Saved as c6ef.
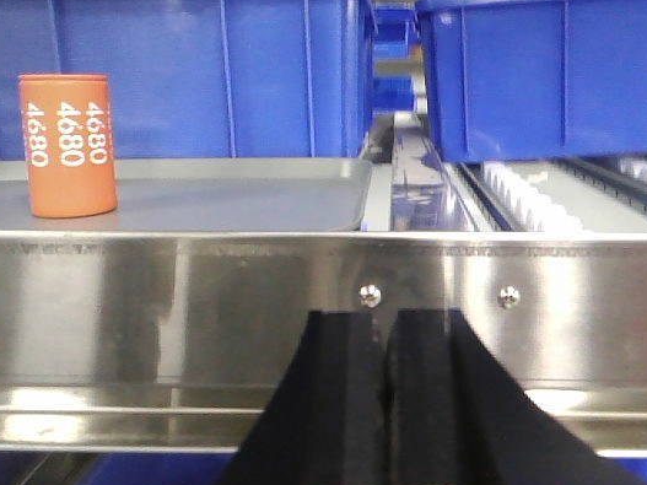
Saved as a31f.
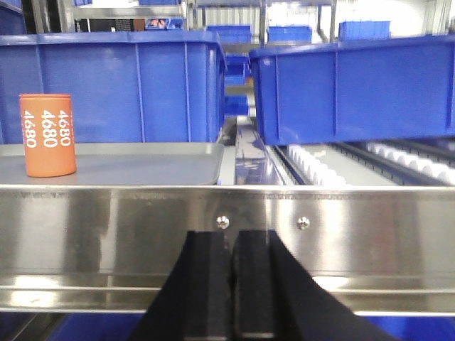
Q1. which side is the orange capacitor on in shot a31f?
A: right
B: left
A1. B

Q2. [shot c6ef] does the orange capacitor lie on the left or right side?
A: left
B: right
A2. A

